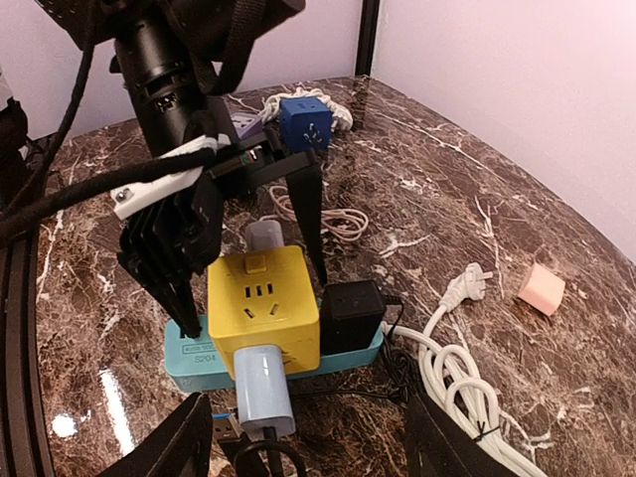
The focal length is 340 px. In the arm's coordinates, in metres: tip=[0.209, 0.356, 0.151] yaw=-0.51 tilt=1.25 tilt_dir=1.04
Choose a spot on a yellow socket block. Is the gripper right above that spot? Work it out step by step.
Yellow socket block: at (261, 302)
Spot straight below the gripper: (295, 471)
Error right in the image ≈ -0.023 m
Error up in the image ≈ 0.076 m
Image right, in the arm's axes = (cos(yaw), sin(yaw)) = (cos(-0.51), sin(-0.51)) = (0.873, -0.488)
Image up, in the arm's axes = (-sin(yaw), cos(yaw)) = (0.488, 0.873)
Move = error right * image right + error up * image up = -0.023 * (0.873, -0.488) + 0.076 * (0.488, 0.873) = (0.017, 0.078) m
Goal = tip + move = (0.209, 0.356) + (0.017, 0.078) = (0.226, 0.434) m
Length of the move = sqrt(0.017^2 + 0.078^2) = 0.080 m
Lined up (within 0.02 m)? 0.080 >= 0.02, so no
